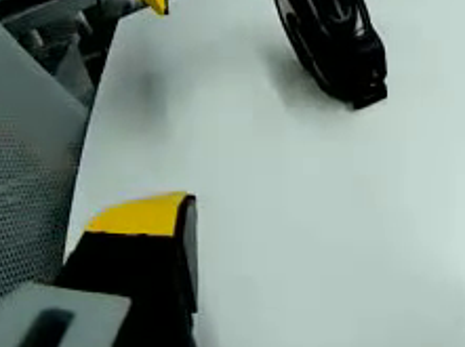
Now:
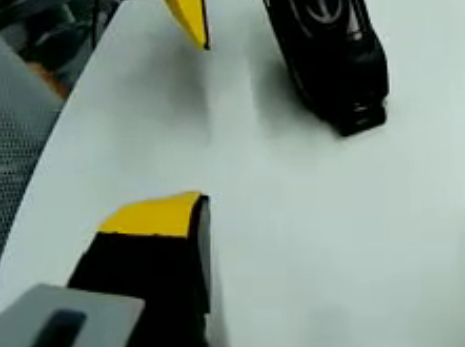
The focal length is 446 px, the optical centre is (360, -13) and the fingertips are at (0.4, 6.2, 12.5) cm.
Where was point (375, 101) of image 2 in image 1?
[378, 80]
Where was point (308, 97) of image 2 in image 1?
[326, 83]
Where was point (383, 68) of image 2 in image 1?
[382, 54]
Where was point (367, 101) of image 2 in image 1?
[372, 80]
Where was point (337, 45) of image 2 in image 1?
[348, 40]
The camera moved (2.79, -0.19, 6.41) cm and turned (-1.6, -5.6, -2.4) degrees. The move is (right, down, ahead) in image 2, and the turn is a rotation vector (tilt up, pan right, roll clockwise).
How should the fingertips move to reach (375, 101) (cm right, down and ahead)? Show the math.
Same point in image 1: (378, 80)
Lens distortion: small
Without the rotation = (378, 80) rotated by (1.6, 5.6, 2.4) degrees = (418, 69)
Parallax in x = 418 - 375 = 43 px
Pixels from centre = 418 - 360 = 58 px
Depth = (focal length * move right - pixels from centre * move ahead) / parallax = (446 * 2.79 - 58 * 6.41) / 43 = (1244.34 - 371.78) / 43 = 872.56 / 43 = 20.3 cm
Right of the camera = (x - centre x) * depth / focal length = (375 - 360) * 20.3 / 446 = 0.7 cm
Down from the camera = (y - centre y) * depth / focal length = (101 - (-13)) * 20.3 / 446 = 5.2 cm
From the fingertips = (right, down, depth) - fingertips = (0.7, 5.2, 20.3) - (0.4, 6.2, 12.5) = (0.3, -1.0, 7.8) cm
If I closed now, would that point be between the fingertips? no
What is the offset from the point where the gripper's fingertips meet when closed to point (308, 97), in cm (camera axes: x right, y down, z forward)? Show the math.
Same point in image 1: (326, 83)
Lens distortion: small
Without the rotation = (326, 83) rotated by (1.6, 5.6, 2.4) degrees = (366, 69)
Parallax in x = 366 - 308 = 58 px
Pixels from centre = 366 - 360 = 6 px
Depth = (focal length * move right - pixels from centre * move ahead) / parallax = (446 * 2.79 - 6 * 6.41) / 58 = (1244.34 - 38.46) / 58 = 1205.88 / 58 = 20.8 cm
Right of the camera ≈ -2.5 cm
Down from the camera ≈ 5.3 cm
From the fingertips = (right, down, depth) - fingertips = (-2.5, 5.3, 20.8) - (0.4, 6.2, 12.5) = (-2.9, -0.9, 8.3) cm
If I closed now, would that point be between the fingertips? no
